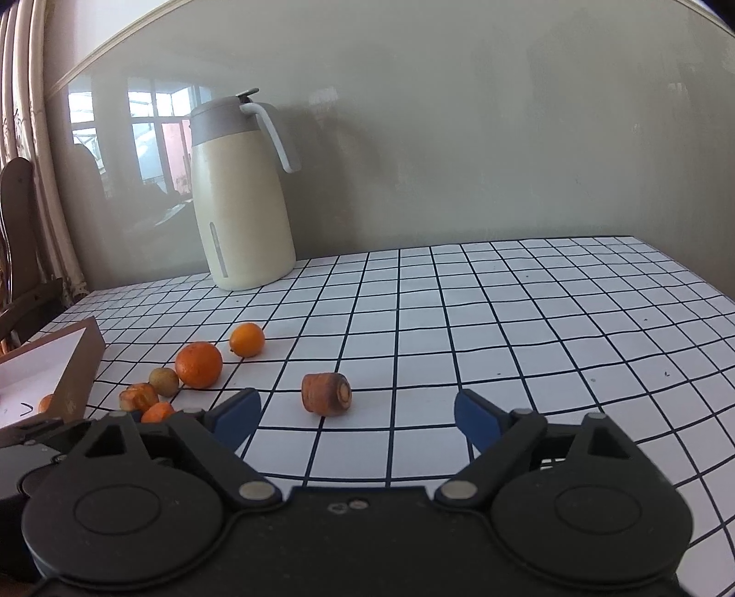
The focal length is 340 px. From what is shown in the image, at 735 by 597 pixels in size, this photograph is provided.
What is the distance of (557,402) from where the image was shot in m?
0.196

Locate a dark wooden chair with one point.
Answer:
(21, 257)

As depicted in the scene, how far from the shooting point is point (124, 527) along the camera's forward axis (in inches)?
1.50

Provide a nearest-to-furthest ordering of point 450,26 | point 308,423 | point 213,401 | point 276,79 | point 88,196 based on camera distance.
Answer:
1. point 308,423
2. point 213,401
3. point 450,26
4. point 276,79
5. point 88,196

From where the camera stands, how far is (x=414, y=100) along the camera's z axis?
44.6 cm

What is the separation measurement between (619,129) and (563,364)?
19.54 inches

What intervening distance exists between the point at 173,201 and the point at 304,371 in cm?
49.4

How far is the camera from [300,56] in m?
0.428

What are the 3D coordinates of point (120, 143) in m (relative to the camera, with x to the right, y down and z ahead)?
(-0.492, -0.348, 0.512)

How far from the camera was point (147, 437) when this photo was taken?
7.3cm

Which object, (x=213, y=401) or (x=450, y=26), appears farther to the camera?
(x=450, y=26)

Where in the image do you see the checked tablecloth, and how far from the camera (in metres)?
(528,331), 0.274 metres

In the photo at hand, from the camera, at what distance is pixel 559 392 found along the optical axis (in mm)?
202

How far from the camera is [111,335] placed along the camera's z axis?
40.1 centimetres

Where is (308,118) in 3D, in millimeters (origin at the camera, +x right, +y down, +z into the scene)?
(-81, -306, 476)

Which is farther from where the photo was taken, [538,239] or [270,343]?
[538,239]

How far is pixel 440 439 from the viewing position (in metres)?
0.192

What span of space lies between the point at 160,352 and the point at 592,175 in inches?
27.08

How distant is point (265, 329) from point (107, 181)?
0.573 m

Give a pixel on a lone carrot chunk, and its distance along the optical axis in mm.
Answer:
(326, 393), 212 mm
